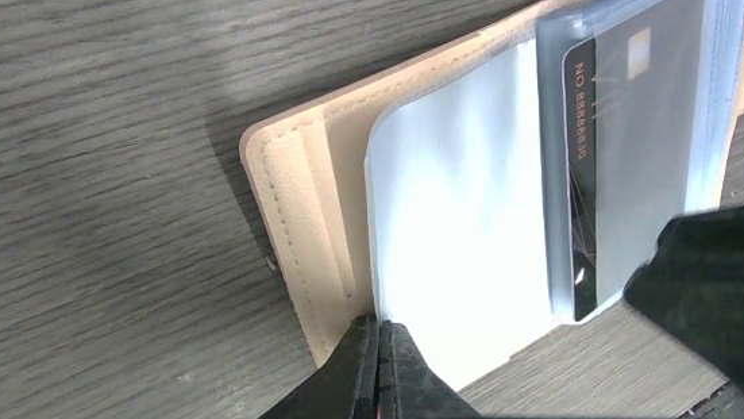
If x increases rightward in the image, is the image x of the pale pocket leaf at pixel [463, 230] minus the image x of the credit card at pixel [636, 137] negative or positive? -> negative
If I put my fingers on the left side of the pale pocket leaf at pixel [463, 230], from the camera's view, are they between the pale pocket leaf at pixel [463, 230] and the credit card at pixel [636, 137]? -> no
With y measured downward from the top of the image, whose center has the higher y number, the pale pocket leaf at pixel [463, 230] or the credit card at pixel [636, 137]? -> the pale pocket leaf
